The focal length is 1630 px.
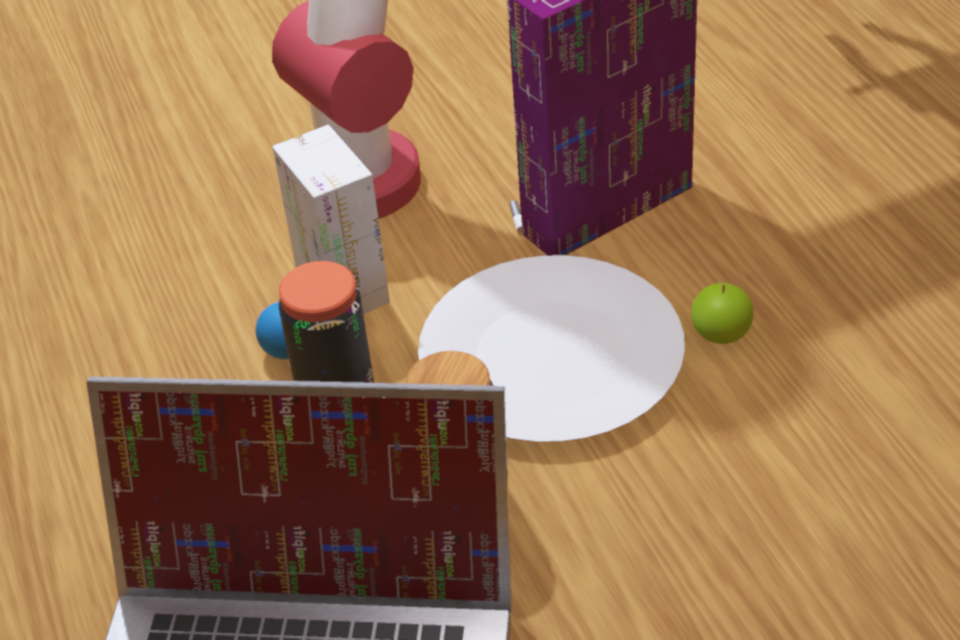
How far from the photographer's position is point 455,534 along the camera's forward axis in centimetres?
132.9

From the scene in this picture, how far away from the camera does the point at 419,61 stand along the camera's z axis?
1971 mm

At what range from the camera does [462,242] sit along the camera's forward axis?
172.1 cm

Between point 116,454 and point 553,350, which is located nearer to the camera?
point 116,454

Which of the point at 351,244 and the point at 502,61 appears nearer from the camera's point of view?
the point at 351,244

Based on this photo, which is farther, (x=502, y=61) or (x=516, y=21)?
(x=502, y=61)

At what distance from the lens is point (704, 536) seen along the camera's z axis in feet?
4.638

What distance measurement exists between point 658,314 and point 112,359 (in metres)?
0.543

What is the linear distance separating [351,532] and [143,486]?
0.576 ft

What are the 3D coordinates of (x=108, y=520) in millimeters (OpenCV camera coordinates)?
(-310, 167, 1363)

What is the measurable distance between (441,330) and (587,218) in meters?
0.203

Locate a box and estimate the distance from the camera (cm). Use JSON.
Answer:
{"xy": [332, 210], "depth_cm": 154.7}

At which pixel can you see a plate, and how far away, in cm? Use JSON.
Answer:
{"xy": [563, 342], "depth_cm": 159.5}

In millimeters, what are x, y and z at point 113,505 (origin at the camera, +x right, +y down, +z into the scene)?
(-304, 154, 1356)

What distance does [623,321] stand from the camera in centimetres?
160.7

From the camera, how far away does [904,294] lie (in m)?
1.618

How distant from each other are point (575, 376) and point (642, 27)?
34.2cm

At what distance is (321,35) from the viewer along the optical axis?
1.641 meters

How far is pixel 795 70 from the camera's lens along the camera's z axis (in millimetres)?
1906
